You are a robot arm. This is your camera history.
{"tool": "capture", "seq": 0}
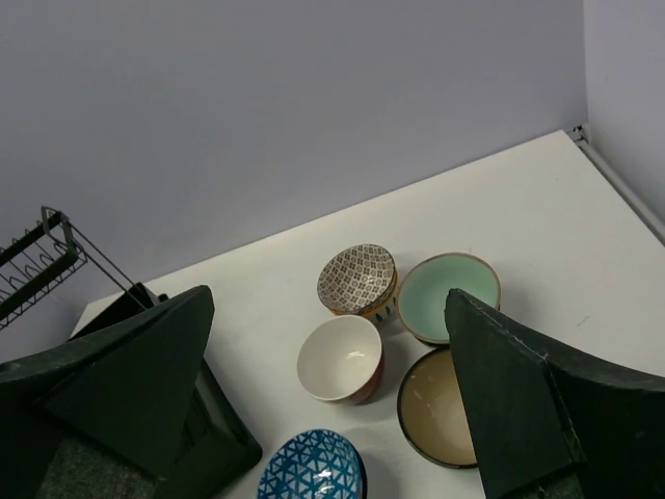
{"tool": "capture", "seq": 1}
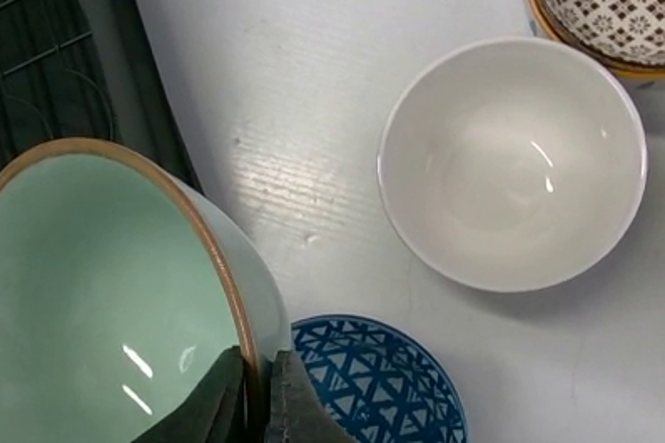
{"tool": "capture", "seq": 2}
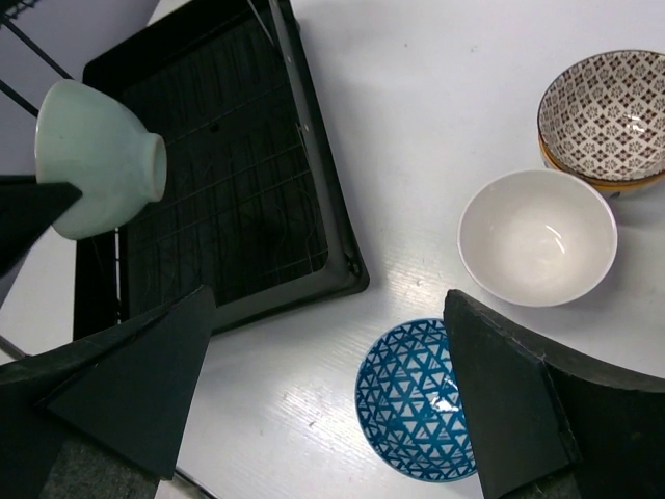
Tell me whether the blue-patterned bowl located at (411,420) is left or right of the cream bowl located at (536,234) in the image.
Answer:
left
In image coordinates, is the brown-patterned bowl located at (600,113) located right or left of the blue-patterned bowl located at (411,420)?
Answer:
right
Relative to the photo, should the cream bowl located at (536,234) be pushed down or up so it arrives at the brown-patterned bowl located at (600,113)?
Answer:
up
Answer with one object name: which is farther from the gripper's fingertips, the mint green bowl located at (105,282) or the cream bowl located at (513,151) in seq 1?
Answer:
cream bowl
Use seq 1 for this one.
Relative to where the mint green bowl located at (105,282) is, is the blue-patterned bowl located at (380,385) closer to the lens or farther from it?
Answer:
farther
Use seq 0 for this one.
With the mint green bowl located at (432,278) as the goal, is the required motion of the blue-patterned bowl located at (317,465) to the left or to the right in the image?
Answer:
right
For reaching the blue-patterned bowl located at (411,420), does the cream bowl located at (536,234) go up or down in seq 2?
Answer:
down
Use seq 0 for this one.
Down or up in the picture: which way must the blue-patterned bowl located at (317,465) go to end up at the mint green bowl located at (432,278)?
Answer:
up
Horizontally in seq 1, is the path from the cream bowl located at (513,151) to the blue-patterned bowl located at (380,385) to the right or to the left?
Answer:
left
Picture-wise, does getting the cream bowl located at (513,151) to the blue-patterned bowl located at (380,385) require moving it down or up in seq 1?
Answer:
down
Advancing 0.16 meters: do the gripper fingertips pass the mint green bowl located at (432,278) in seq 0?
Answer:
No.
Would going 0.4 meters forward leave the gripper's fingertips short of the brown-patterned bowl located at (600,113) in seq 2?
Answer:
No.
